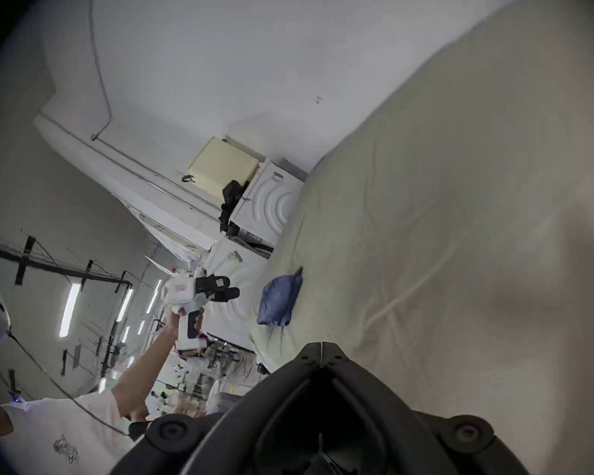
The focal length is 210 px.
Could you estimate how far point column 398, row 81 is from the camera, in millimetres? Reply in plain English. 766 mm or so.
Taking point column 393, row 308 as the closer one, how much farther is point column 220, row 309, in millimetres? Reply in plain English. The gap is 888 mm.
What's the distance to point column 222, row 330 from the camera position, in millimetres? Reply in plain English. Its depth is about 1121 mm.
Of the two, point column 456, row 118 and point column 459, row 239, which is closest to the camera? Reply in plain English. Point column 459, row 239.
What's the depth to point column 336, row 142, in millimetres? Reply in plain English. Roughly 1293 mm from the viewpoint.
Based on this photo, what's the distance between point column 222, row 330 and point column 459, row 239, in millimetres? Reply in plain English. I'd say 1233 mm.
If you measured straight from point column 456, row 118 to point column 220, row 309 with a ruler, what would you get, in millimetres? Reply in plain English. It's about 1309 mm.
